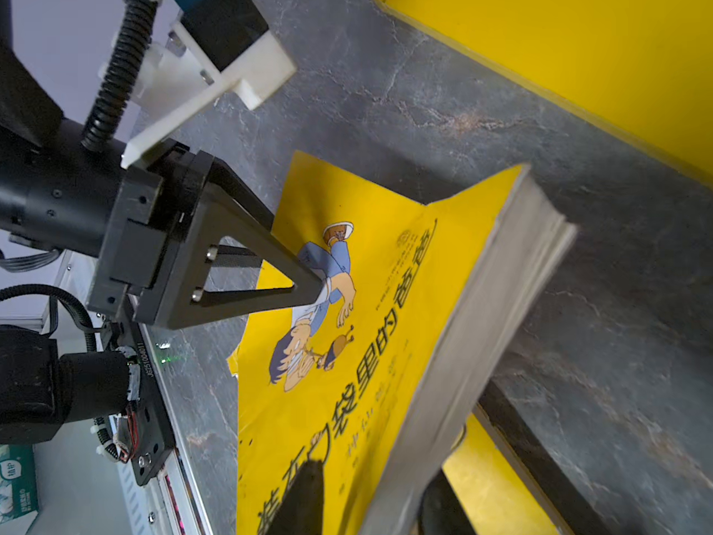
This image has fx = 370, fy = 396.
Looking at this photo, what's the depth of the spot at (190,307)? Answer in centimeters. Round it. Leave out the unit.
18
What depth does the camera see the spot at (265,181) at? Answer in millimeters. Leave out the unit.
315
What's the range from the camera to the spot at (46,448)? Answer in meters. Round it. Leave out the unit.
0.58
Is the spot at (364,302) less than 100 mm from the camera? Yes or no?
no
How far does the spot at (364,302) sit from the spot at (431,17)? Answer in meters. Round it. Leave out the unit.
0.16
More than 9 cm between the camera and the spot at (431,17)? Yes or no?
yes
